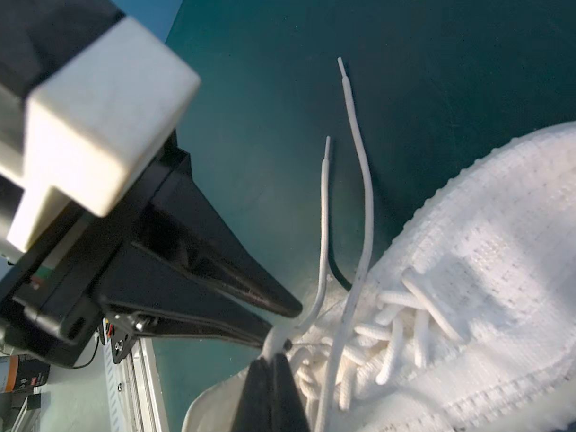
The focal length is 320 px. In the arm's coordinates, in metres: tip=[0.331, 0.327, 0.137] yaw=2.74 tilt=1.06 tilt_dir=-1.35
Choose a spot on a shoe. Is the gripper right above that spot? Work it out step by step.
Shoe: pixel (529, 286)
Going straight down, the gripper lands at: (369, 352)
Gap right in the picture ≈ 0.057 m
Gap up in the picture ≈ 0.023 m
Picture right, in the arm's axes = (cos(yaw), sin(yaw)) = (cos(2.74), sin(2.74)) = (-0.920, 0.391)
Picture up, in the arm's axes = (-sin(yaw), cos(yaw)) = (-0.391, -0.920)
Move = gap right × picture right + gap up × picture up = 0.057 × (-0.920, 0.391) + 0.023 × (-0.391, -0.920) = (-0.061, 0.001) m
Goal = tip + move = (0.331, 0.327) + (-0.061, 0.001) = (0.270, 0.328) m
Length of the move = √((-0.061)² + 0.001²) = 0.061 m
Lined up (within 0.02 m)? 0.061 ≥ 0.02, so no
